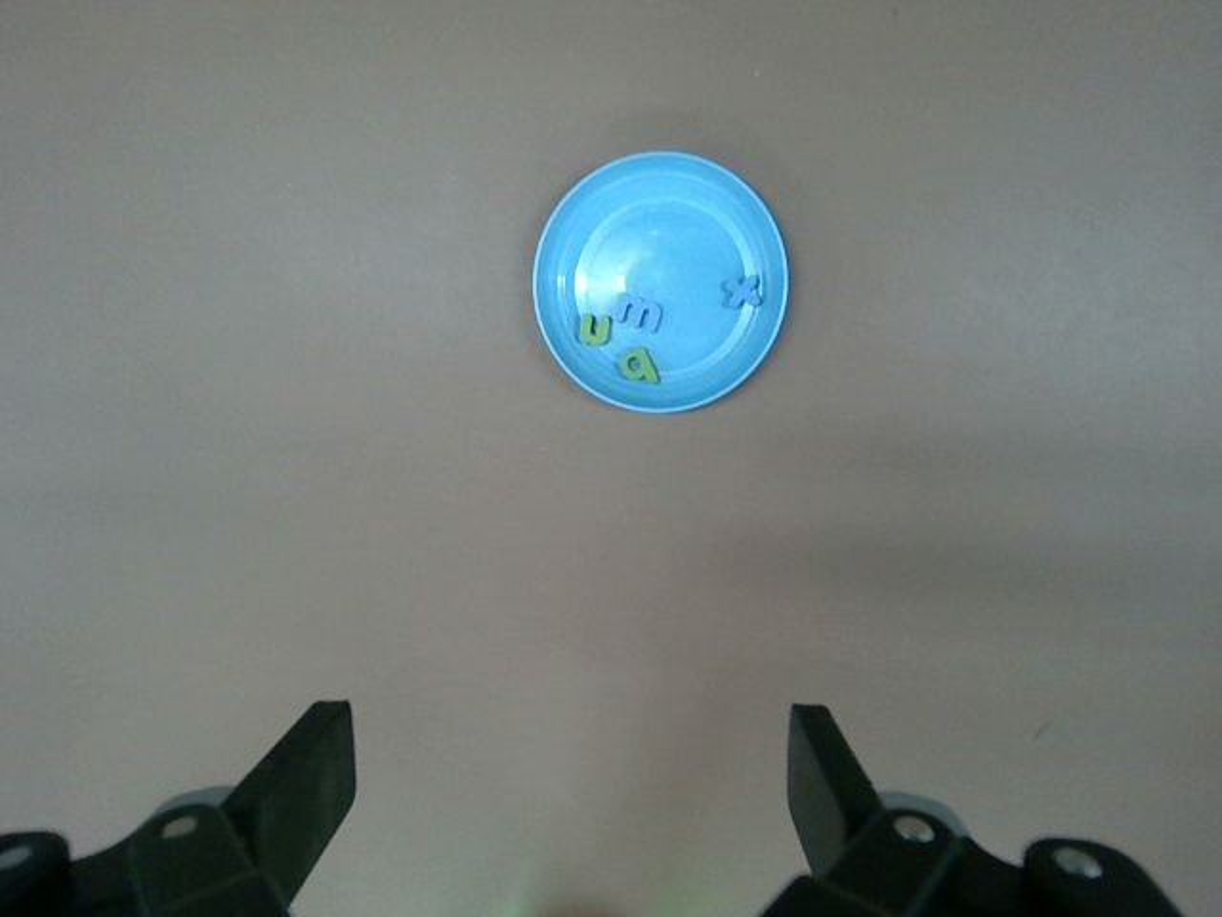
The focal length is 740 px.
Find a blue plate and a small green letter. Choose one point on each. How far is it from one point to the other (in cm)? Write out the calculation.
Blue plate: pixel (659, 258), depth ≈ 59.3 cm
Small green letter: pixel (638, 367), depth ≈ 60.3 cm
Offset in the image plane ≈ 8.8 cm
Depth offset = 60.3 - 59.3 = 1.0 cm
Total distance = √(offset in the image plane² + depth offset²) = √(8.8² + 1.0²) = 8.9 cm
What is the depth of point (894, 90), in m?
0.564
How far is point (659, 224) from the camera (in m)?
0.588
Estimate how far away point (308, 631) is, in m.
0.674
